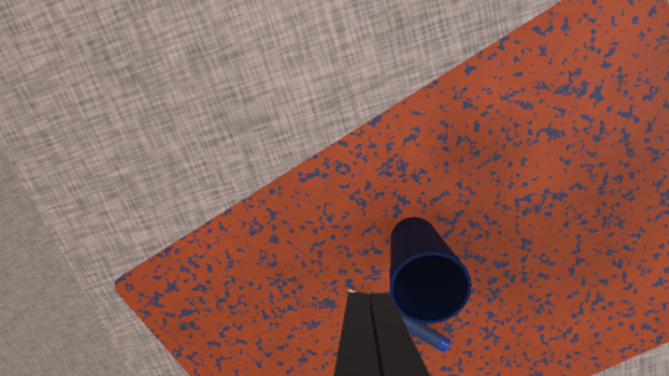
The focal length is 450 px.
L/R offset to the cup from the tips, in centimeters?
right by 8.2
Gripper needs to go left or right to reach the marker?
right
does the gripper need to shift left to line up with the surface at x=377, y=47
nope
need to line up on the surface at x=578, y=3, how much each way
(Unit: centimeters)
right by 21.3 / up by 13.9
Project the fingertip-to-cup vector onto the approach axis: how long is it, in centimeters? Just the number.
31.1
